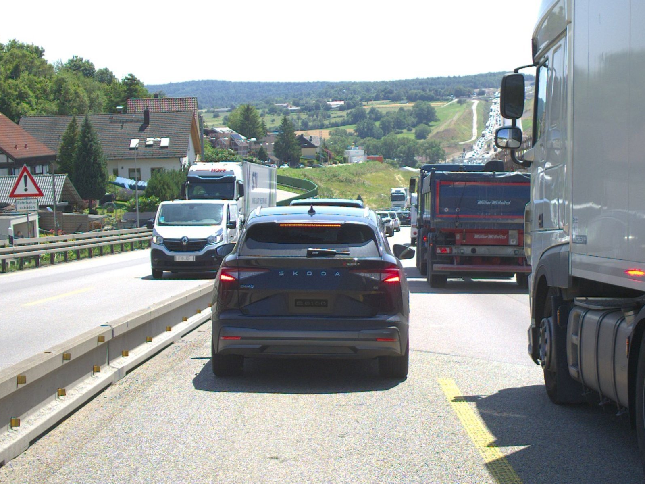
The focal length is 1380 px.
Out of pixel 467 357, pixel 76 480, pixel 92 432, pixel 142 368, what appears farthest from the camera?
pixel 467 357

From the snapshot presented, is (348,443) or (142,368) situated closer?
(348,443)

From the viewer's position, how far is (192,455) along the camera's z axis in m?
8.72

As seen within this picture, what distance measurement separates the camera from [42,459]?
859 centimetres

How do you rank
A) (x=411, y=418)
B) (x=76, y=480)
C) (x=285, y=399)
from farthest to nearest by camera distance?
(x=285, y=399)
(x=411, y=418)
(x=76, y=480)

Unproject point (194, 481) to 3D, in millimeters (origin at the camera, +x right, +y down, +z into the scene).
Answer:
(-729, 1360, 7904)

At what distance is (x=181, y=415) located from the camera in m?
10.6

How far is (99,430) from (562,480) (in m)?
3.51

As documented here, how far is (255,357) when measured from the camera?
39.1ft

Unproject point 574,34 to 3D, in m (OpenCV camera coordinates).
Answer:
(1.93, -1.58, 10.58)

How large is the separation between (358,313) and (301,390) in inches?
34.4

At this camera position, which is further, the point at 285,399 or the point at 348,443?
the point at 285,399

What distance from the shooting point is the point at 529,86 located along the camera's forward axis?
11.8 meters

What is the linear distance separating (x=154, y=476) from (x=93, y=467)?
511 mm

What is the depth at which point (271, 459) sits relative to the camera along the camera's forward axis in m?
8.72

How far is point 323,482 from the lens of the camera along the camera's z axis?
26.1 ft

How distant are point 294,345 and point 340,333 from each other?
40cm

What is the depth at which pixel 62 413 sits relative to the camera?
9.87m

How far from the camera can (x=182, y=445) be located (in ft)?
29.9

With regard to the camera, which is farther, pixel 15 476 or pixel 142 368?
pixel 142 368

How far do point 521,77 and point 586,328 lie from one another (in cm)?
258

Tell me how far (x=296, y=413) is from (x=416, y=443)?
1.64m

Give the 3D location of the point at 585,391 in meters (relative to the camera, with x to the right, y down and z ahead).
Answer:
(1.95, 1.10, 10.22)
